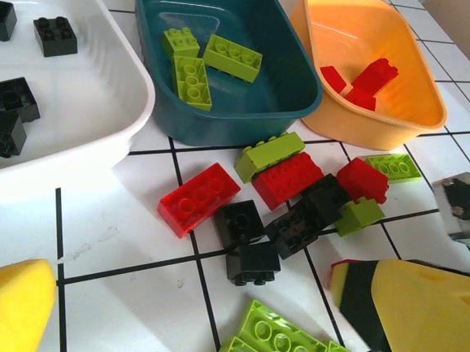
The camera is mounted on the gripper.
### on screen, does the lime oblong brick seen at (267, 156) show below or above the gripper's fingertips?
above

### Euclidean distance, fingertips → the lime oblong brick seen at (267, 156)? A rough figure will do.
206 mm

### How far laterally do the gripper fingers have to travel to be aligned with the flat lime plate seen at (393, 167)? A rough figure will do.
right 207 mm

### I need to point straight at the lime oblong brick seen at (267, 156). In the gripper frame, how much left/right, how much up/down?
right 51 mm, then down 55 mm

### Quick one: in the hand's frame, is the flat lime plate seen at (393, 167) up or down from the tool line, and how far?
down 96 mm

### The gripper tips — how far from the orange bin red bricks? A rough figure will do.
402 mm

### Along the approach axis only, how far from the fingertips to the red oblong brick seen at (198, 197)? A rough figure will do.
151 mm

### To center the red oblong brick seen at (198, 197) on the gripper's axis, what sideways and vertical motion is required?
left 10 mm, then down 72 mm

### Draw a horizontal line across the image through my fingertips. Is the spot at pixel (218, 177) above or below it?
above

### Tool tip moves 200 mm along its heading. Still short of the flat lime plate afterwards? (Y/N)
Y

